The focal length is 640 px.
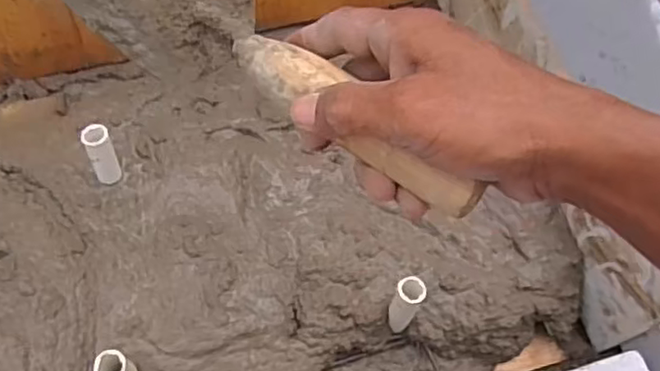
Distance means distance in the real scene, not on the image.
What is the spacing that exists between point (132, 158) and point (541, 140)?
47.0 centimetres

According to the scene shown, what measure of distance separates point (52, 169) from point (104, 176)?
5.3 cm

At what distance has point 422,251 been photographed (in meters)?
0.60

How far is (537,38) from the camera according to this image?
0.63 metres

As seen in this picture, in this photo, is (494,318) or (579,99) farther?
(494,318)

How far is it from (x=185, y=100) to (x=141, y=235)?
16.2 cm

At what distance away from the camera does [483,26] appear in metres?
0.72

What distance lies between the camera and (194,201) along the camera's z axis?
0.61 meters

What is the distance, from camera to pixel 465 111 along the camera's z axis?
0.782 ft

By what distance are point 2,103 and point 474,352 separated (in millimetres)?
570

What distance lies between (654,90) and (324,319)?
0.43 meters

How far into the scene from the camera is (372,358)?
0.60 metres

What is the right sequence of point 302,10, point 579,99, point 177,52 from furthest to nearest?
point 302,10 → point 177,52 → point 579,99

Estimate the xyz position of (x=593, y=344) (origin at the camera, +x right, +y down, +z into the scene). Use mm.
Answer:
(261, 158, 638)

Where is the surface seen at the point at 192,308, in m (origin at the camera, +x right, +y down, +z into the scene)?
(-0.118, 0.106, 0.554)

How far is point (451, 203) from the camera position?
10.76 inches

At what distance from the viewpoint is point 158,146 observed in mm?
635

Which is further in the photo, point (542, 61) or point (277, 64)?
point (542, 61)

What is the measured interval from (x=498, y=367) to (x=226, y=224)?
0.981 ft

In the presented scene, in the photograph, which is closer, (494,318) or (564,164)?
(564,164)

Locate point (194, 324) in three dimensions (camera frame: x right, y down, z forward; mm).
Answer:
(-114, 118, 544)

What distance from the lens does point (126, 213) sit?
0.59 metres

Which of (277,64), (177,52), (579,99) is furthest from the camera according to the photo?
(177,52)
